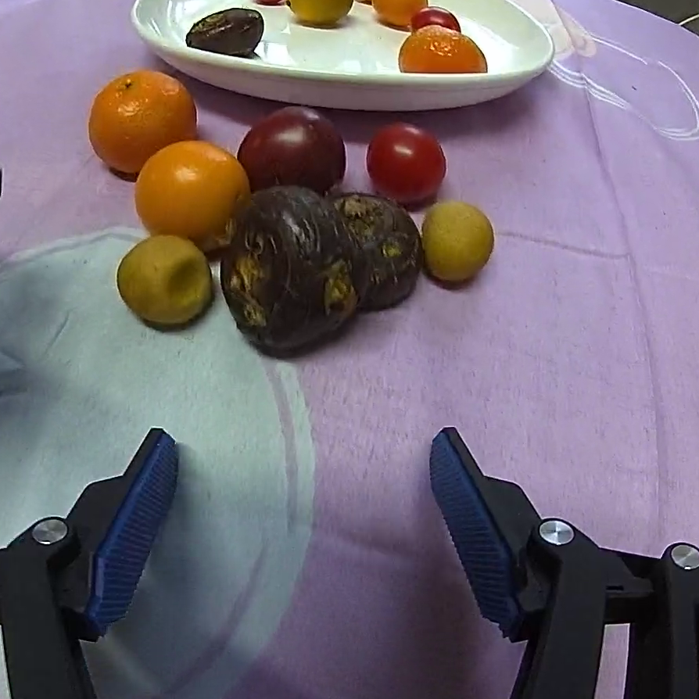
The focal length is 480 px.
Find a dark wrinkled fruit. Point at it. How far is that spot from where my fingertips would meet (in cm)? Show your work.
Where the fingertips would meet: pixel (307, 446), depth ≈ 12.9 cm
Dark wrinkled fruit: pixel (389, 241), depth ≈ 14.5 cm
Forward = object depth - fingertip depth = 14.5 - 12.9 = 1.6 cm
Right of the fingertips ≈ 2.5 cm
Down from the fingertips ≈ -5.8 cm
Distance = √(forward² + right² + down²) = √(1.6² + 2.5² + (-5.8)²) = 6.5 cm
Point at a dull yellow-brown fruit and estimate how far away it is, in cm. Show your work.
Position in the image: (164, 280)
Edges: (133, 247), (200, 314)
Size in pixels = √((200 - 133)² + (314 - 247)²) = 95 px
Physical size ≈ 2.8 cm
Distance = focal length × physical size / size in pixels = 480 × 2.8 / 95 = 14.1 cm
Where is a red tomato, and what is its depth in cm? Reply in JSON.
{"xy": [403, 156], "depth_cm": 16.8}
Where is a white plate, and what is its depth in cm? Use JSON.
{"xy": [350, 58], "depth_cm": 24.3}
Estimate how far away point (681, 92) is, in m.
0.26
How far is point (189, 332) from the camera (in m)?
0.14
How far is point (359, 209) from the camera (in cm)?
14.8
